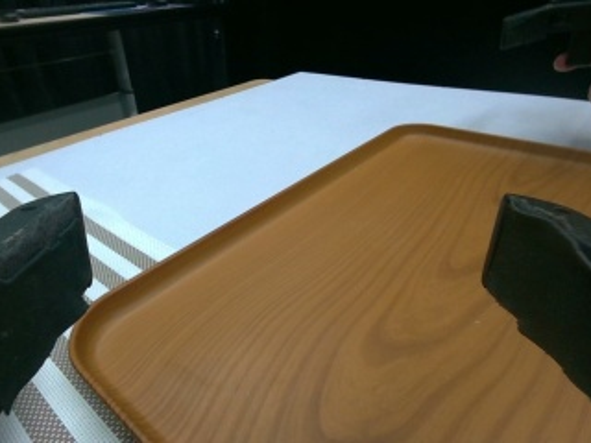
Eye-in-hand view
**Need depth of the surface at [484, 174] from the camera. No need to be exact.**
34 centimeters

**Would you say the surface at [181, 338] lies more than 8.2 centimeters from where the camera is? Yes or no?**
yes

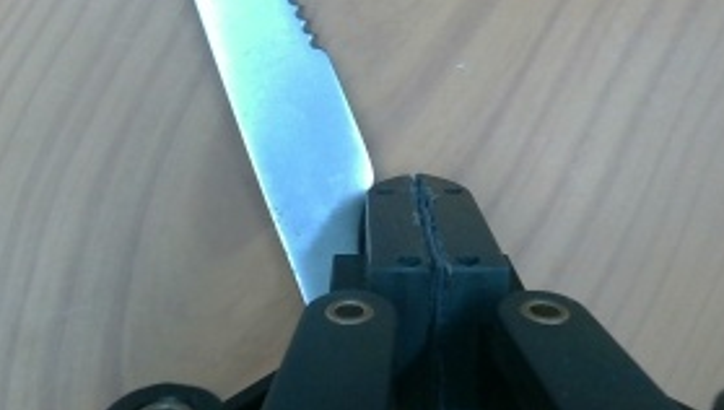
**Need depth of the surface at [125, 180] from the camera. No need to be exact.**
11 centimeters

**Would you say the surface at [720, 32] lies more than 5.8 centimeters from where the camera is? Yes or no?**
yes

